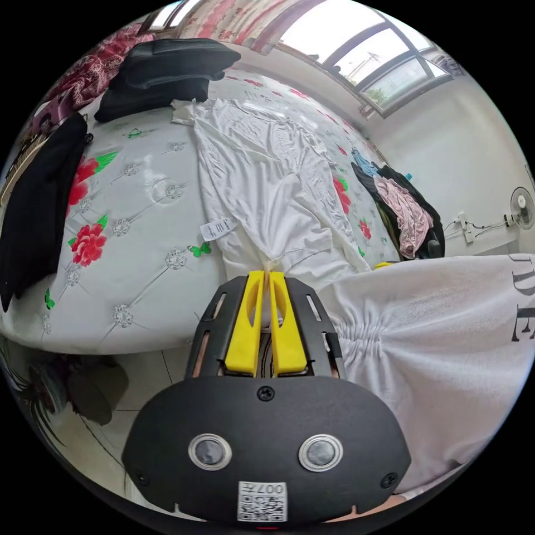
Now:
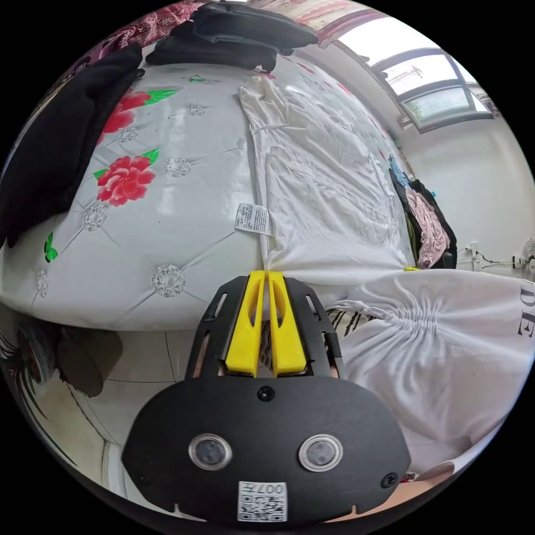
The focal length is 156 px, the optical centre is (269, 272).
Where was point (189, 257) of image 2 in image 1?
[134, 297]
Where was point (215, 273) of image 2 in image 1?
[153, 307]
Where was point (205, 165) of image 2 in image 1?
[140, 221]
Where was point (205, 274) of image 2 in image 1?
[146, 308]
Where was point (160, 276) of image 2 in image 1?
[118, 313]
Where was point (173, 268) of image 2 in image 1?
[125, 306]
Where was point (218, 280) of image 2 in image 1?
[156, 311]
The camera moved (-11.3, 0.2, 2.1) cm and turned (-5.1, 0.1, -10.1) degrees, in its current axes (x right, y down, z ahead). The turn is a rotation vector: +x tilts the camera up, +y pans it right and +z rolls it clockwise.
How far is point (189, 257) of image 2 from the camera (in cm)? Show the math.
In image 1: (134, 297)
Lens distortion: too large to triangulate
Estimated depth ≈ 15.5 cm
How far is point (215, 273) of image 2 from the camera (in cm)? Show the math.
In image 1: (153, 307)
Lens distortion: too large to triangulate
Estimated depth ≈ 16.8 cm
